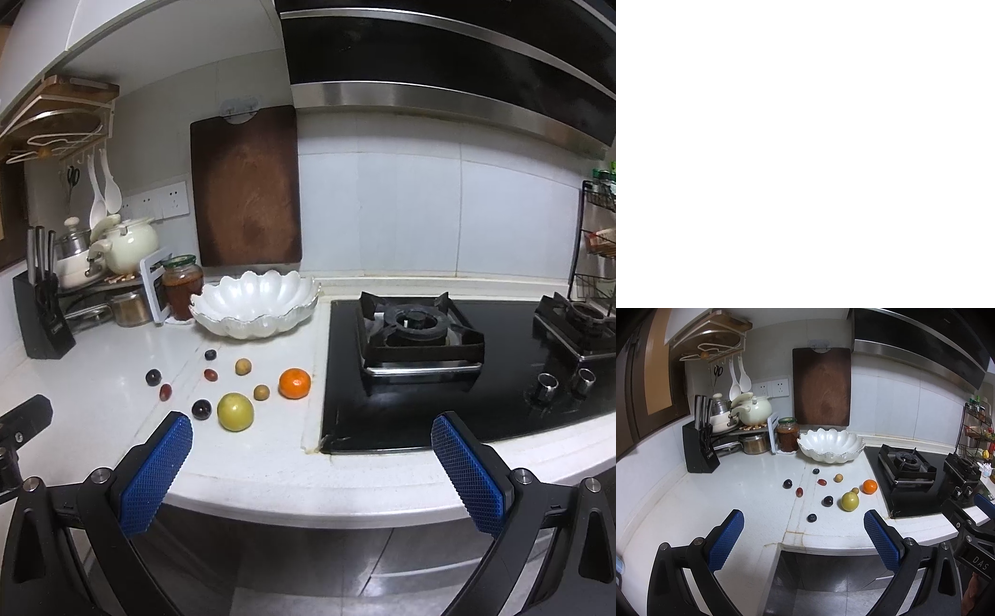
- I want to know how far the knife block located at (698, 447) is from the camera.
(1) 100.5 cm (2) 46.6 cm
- 2
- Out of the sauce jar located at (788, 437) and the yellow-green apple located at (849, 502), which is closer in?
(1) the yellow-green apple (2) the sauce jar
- 1
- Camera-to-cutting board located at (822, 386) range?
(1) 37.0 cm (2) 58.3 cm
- 2
